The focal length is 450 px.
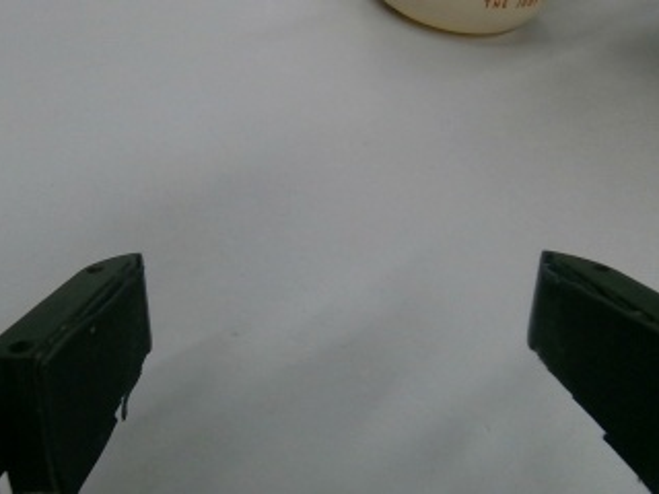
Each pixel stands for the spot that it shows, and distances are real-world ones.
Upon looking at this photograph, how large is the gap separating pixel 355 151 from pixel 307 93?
0.127 ft

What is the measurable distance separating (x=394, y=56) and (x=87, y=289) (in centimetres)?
19.5

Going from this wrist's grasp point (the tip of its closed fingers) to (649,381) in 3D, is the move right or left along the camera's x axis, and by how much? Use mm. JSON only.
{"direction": "right", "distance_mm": 48}

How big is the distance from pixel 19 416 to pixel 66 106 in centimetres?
15.1

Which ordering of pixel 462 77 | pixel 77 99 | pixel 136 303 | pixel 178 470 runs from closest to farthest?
pixel 136 303, pixel 178 470, pixel 77 99, pixel 462 77

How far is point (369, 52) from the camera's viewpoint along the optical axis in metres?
0.219

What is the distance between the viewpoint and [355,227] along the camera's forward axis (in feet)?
0.506

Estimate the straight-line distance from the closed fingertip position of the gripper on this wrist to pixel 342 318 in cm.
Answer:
2.4

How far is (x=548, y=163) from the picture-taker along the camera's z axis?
0.623 ft

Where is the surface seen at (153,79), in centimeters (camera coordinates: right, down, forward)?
(-7.5, -7.1, 18.4)

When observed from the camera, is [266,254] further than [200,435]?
Yes

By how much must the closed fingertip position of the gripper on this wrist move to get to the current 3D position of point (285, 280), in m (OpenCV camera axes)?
(-0.014, 0.003, 0.024)

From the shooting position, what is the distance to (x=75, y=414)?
0.061 metres

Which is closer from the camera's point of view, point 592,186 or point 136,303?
point 136,303

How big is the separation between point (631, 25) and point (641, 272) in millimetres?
192

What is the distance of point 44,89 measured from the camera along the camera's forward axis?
170 millimetres

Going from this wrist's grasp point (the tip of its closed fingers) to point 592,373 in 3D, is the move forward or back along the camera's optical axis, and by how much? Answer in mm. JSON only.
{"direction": "back", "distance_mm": 32}

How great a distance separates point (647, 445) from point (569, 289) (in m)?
0.026

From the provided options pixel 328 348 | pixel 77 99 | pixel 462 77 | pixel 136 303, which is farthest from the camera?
pixel 462 77

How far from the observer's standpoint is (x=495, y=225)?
165mm

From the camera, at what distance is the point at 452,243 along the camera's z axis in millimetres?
157

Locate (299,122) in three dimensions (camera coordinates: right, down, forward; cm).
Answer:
(-1.3, -5.1, 18.2)

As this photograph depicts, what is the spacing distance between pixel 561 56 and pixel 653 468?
9.09 inches

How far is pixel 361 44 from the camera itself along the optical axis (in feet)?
0.732

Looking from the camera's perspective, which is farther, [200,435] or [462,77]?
[462,77]

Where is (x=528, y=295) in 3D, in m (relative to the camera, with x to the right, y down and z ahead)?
(0.064, 0.016, 0.150)

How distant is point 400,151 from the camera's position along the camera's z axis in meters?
0.181
